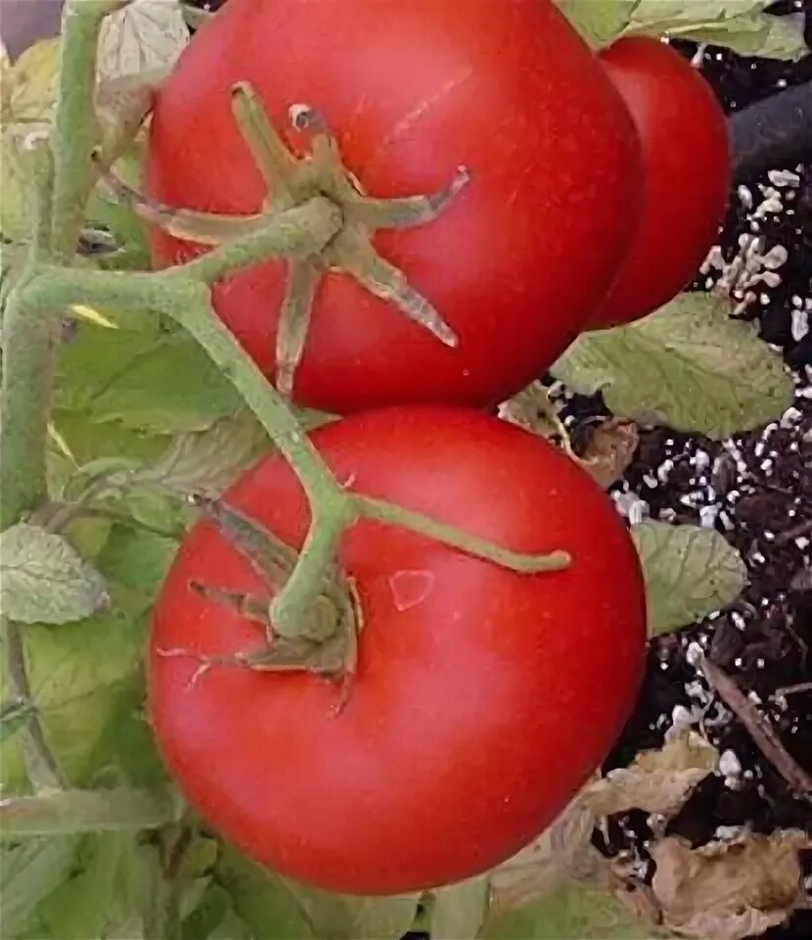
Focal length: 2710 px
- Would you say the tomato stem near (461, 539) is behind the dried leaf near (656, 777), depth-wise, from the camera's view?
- Nope.
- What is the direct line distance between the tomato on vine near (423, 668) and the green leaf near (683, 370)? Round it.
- 16 cm.
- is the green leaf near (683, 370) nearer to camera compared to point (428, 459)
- Nope.
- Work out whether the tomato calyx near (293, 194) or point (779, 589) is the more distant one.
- Point (779, 589).
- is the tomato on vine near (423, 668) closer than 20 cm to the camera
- Nope.
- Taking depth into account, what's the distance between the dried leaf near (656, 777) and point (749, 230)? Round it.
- 22 cm.
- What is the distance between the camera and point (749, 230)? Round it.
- 71 cm.
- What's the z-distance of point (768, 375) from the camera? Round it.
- 51 cm.
